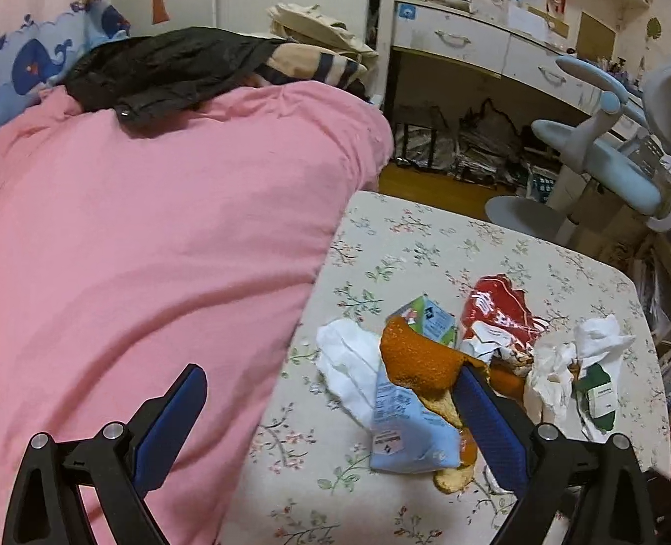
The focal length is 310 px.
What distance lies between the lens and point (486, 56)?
2.598 feet

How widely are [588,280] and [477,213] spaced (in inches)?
37.12

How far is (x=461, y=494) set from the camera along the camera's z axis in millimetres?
169

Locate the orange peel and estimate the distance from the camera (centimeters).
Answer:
[424, 371], 10.0 centimeters

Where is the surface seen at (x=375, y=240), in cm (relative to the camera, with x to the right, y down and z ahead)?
(4.5, -3.7, 34.5)

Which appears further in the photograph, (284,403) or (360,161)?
(360,161)

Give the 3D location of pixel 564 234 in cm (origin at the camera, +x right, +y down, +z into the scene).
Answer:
(72.2, -12.6, 75.9)

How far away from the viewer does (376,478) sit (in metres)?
0.178

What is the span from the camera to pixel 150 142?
36.5 cm

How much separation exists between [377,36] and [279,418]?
1106mm

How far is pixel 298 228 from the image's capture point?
1.054ft

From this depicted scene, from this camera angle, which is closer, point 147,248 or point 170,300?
point 170,300

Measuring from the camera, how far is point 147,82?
50.1 centimetres

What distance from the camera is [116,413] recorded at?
0.139 m

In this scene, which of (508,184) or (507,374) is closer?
(507,374)

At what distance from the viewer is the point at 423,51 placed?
0.848 meters

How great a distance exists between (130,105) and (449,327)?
0.572 meters

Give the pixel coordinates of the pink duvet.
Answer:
(132, 257)

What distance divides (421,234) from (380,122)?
1.138 feet
